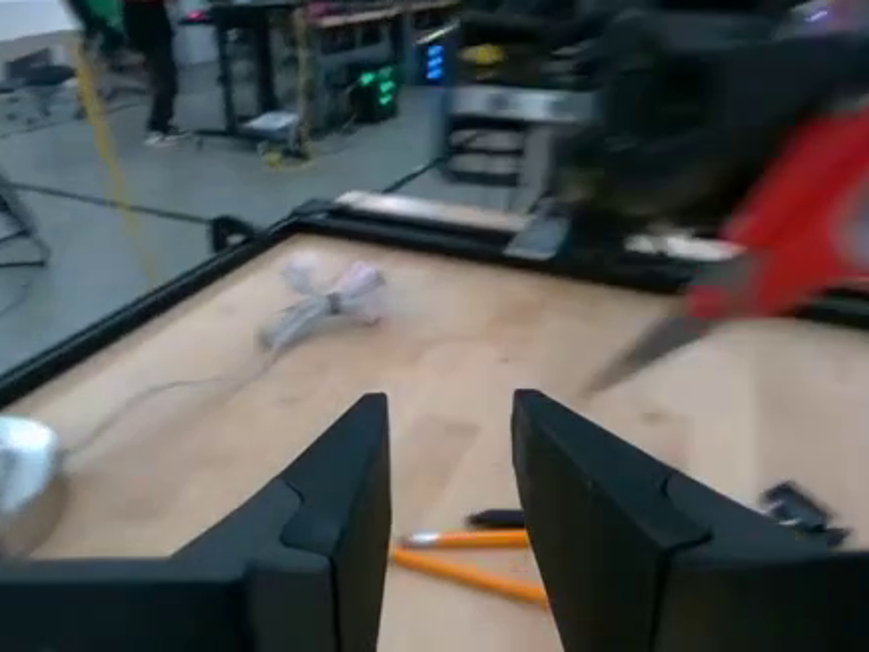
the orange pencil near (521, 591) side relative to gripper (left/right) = right
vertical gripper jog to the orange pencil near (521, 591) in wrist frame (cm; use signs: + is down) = +21
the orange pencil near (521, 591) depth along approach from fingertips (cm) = 18
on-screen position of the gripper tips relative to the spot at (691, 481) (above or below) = above
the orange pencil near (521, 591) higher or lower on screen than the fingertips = lower
